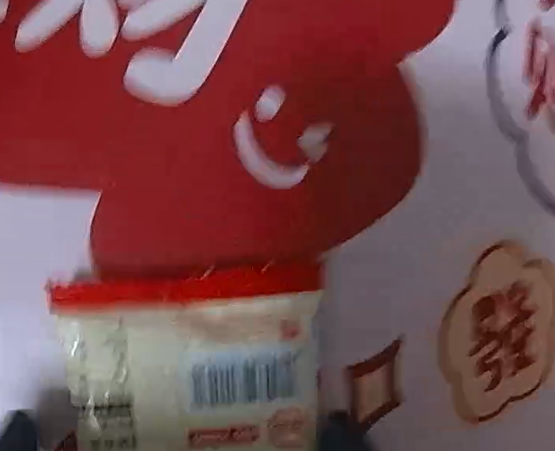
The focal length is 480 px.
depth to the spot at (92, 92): 12.4 centimetres
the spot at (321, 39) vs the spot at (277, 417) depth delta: 3.2 centimetres
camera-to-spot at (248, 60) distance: 13.5 centimetres
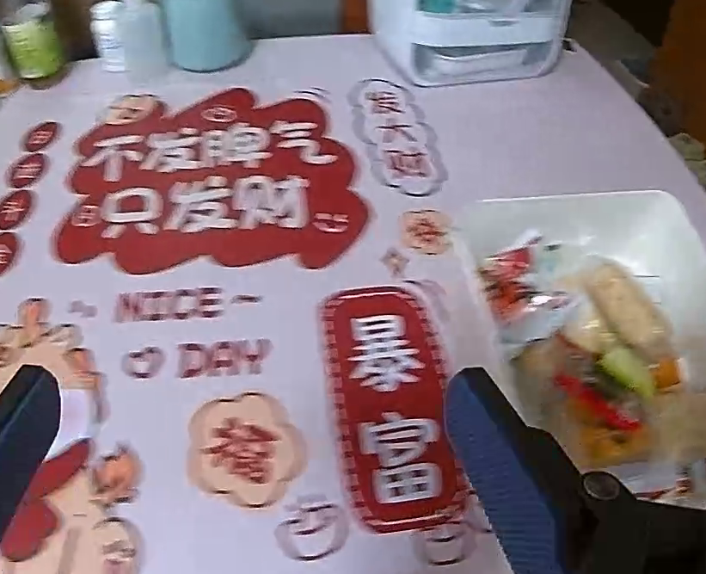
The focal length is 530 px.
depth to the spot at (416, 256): 49.5 centimetres
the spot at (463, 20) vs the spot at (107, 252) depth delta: 10.4 centimetres
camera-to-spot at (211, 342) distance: 42.4 centimetres
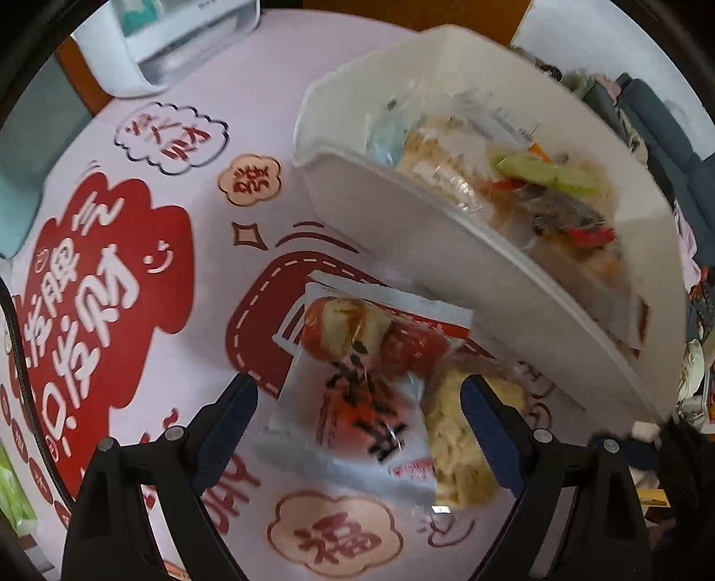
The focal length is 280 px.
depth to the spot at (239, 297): 16.5 centimetres
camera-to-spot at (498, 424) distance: 7.7 centimetres
